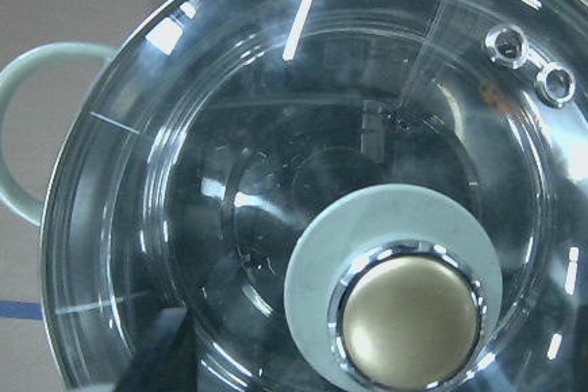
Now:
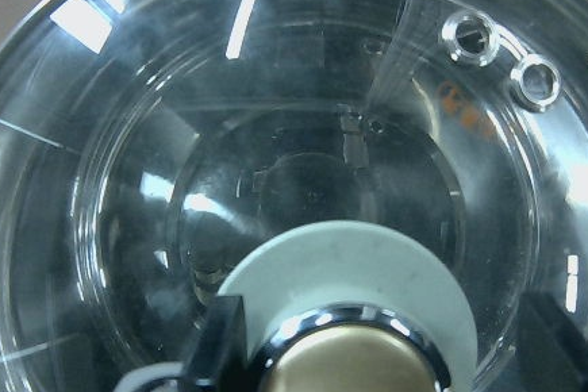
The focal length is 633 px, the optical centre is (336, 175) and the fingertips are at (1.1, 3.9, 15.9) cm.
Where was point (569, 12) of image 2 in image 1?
[583, 31]
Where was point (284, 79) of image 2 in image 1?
[329, 78]
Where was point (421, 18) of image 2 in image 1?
[449, 29]
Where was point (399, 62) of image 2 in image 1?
[427, 66]
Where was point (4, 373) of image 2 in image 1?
[100, 316]
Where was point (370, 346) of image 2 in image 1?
[425, 273]
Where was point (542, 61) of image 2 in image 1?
[562, 67]
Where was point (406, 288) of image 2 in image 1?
[450, 238]
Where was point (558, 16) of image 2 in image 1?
[574, 34]
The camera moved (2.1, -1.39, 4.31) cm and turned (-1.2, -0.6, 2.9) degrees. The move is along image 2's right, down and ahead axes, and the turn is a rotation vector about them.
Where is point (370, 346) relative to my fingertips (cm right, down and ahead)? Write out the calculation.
Match in image 1: (425, 273)
Lens distortion: small
Corrected for the turn = (425, 273) rotated by (1.2, 0.6, -2.9) degrees = (436, 255)
Parallax in y = 255 - 346 = -91 px
Pixels from centre = 255 - 175 = 80 px
Depth = (focal length * move down - pixels from centre * move ahead) / parallax = (633 * (-1.39) - 80 * 4.31) / (-91) = (-879.87 - 344.8) / (-91) = -1224.67 / (-91) = 13.5 cm
Right of the camera = (x - centre x) * depth / focal length = (370 - 336) * 13.5 / 633 = 0.7 cm
Down from the camera = (y - centre y) * depth / focal length = (346 - 175) * 13.5 / 633 = 3.6 cm
From the fingertips = (right, down, depth) - fingertips = (0.7, 3.6, 13.5) - (1.1, 3.9, 15.9) = (-0.4, -0.3, -2.4) cm
Would the fingertips close on that exact spot? yes
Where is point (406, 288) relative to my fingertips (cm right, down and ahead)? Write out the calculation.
Match in image 1: (450, 238)
Lens distortion: small
Corrected for the turn = (450, 238) rotated by (1.2, 0.6, -2.9) degrees = (459, 219)
Parallax in y = 219 - 288 = -69 px
Pixels from centre = 219 - 175 = 44 px
Depth = (focal length * move down - pixels from centre * move ahead) / parallax = (633 * (-1.39) - 44 * 4.31) / (-69) = (-879.87 - 189.64) / (-69) = -1069.51 / (-69) = 15.5 cm
Right of the camera = (x - centre x) * depth / focal length = (406 - 336) * 15.5 / 633 = 1.7 cm
Down from the camera = (y - centre y) * depth / focal length = (288 - 175) * 15.5 / 633 = 2.8 cm
From the fingertips = (right, down, depth) - fingertips = (1.7, 2.8, 15.5) - (1.1, 3.9, 15.9) = (0.6, -1.1, -0.4) cm
Would the fingertips close on that exact spot? maybe
